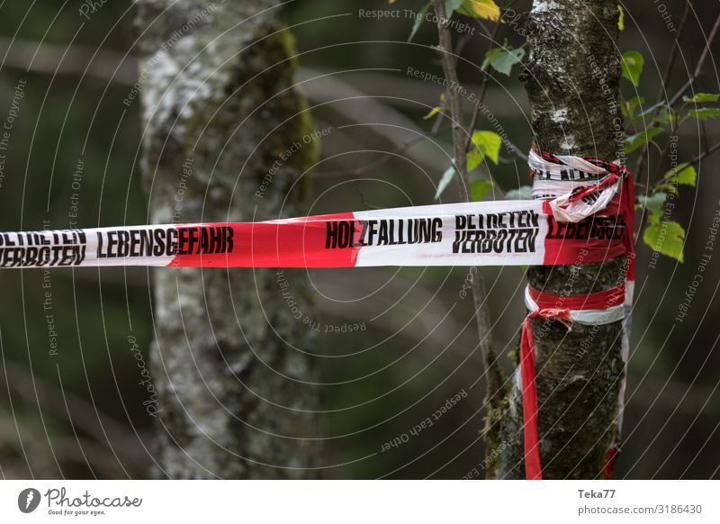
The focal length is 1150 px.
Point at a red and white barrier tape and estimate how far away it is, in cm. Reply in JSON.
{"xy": [593, 308], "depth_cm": 138.6}
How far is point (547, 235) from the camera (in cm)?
139.1
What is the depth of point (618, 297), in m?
1.40
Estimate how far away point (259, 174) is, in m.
1.92
